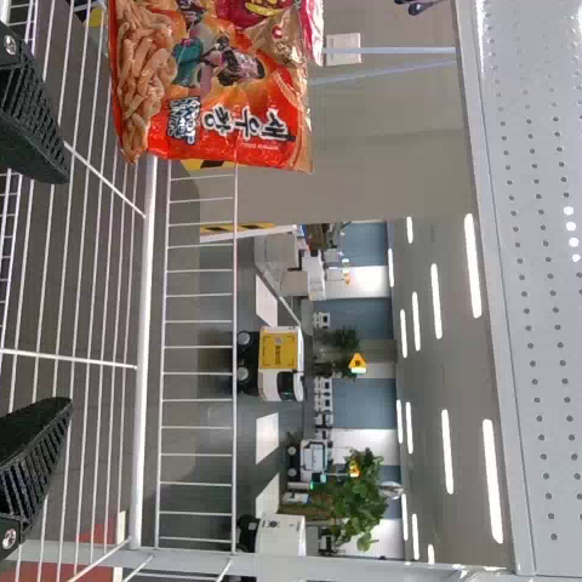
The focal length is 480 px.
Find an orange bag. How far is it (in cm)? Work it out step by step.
Pixel: (206, 90)
Endpoints: (114, 86), (306, 86)
Size in pixels = 306 - 114 = 192 px
Real size ≈ 19.3 cm
Depth = focal length * real size / size in pixels = 480 * 19.3 / 192 = 48.2 cm
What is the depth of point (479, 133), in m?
0.48
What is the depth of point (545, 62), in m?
0.49
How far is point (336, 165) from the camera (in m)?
1.76
